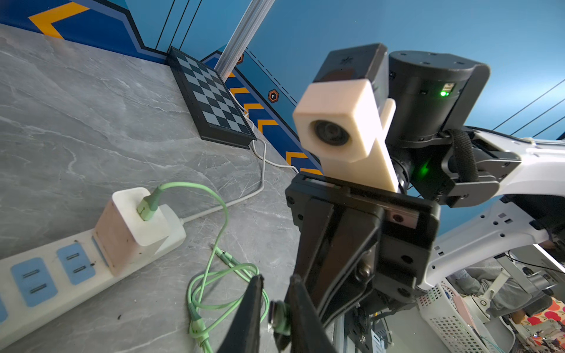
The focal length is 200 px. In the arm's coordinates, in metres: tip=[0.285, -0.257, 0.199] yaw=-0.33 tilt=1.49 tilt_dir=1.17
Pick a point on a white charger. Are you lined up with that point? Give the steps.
White charger: at (131, 226)
Spot straight below the gripper: below the picture
Offset right in the picture ≈ -0.073 m
Offset up in the picture ≈ 0.063 m
Picture right, in the arm's axes = (cos(yaw), sin(yaw)) = (cos(-0.33), sin(-0.33)) = (0.946, -0.324)
Picture up, in the arm's axes = (-sin(yaw), cos(yaw)) = (0.324, 0.946)
Move = offset right × picture right + offset up × picture up = -0.073 × (0.946, -0.324) + 0.063 × (0.324, 0.946) = (-0.049, 0.083) m
Target = tip + move = (0.285, -0.257) + (-0.049, 0.083) = (0.236, -0.174) m
Distance to move = √((-0.049)² + 0.083²) = 0.096 m
Lined up (within 0.02 m)? 0.096 ≥ 0.02, so no
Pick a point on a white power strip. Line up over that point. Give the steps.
White power strip: at (45, 274)
Spot straight below the gripper: below the picture
Offset right in the picture ≈ -0.105 m
Offset up in the picture ≈ 0.037 m
Picture right, in the arm's axes = (cos(yaw), sin(yaw)) = (cos(-0.33), sin(-0.33)) = (0.946, -0.324)
Picture up, in the arm's axes = (-sin(yaw), cos(yaw)) = (0.324, 0.946)
Move = offset right × picture right + offset up × picture up = -0.105 × (0.946, -0.324) + 0.037 × (0.324, 0.946) = (-0.087, 0.069) m
Target = tip + move = (0.285, -0.257) + (-0.087, 0.069) = (0.198, -0.188) m
Distance to move = √((-0.087)² + 0.069²) = 0.111 m
Already lined up (within 0.02 m)? 0.111 ≥ 0.02, so no
